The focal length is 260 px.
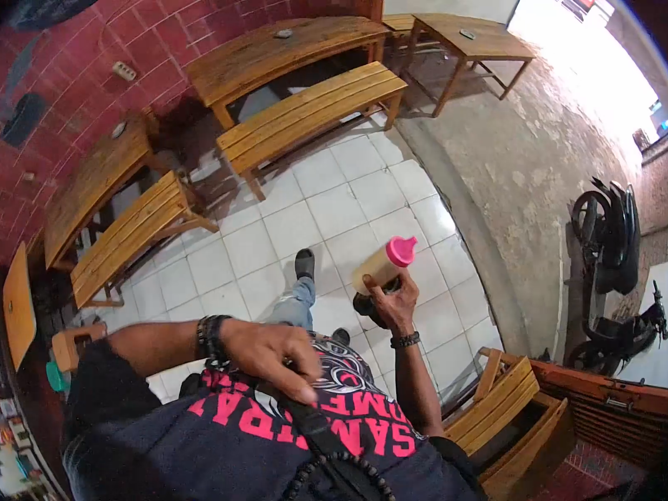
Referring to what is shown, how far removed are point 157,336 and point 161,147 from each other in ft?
5.69

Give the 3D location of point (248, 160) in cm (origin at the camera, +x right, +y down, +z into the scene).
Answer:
(-43.1, -46.6, 120.7)

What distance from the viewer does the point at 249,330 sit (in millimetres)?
264

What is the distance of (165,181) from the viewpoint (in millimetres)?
1143

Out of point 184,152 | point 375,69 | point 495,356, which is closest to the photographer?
point 495,356

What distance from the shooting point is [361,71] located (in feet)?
4.00

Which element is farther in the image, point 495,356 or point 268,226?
point 268,226

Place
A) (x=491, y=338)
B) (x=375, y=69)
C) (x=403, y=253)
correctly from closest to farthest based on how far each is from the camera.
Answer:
(x=403, y=253), (x=375, y=69), (x=491, y=338)

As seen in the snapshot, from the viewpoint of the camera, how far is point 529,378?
90.4 centimetres

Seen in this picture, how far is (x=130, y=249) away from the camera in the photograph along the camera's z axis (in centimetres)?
116.9

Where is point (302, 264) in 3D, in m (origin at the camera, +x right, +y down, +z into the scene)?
(-0.179, 0.081, 1.448)

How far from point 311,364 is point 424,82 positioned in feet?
7.04

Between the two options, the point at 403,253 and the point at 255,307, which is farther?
the point at 255,307

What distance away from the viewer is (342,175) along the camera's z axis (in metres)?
1.58

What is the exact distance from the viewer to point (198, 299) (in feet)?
4.96

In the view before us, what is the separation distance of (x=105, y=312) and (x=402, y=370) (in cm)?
217.1

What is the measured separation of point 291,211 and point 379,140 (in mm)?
794

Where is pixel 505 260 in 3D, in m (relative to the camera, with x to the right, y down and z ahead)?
(1.224, 0.054, 1.526)

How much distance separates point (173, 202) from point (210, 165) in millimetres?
676

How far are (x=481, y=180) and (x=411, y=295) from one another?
1583 millimetres

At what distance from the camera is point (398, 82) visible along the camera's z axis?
4.084 feet

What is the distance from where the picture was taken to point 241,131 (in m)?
1.15
